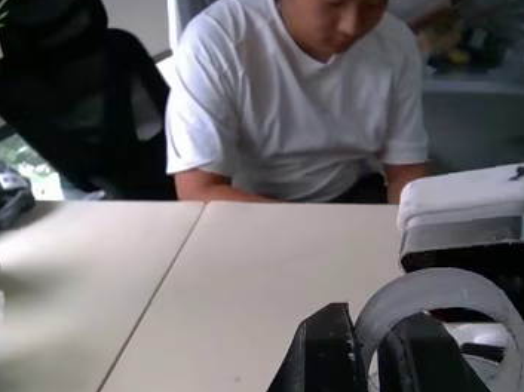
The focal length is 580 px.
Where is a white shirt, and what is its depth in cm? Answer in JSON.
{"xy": [299, 92], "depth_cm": 98.9}
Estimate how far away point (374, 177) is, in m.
1.17
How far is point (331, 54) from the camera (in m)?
0.97
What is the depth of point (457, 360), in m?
0.08
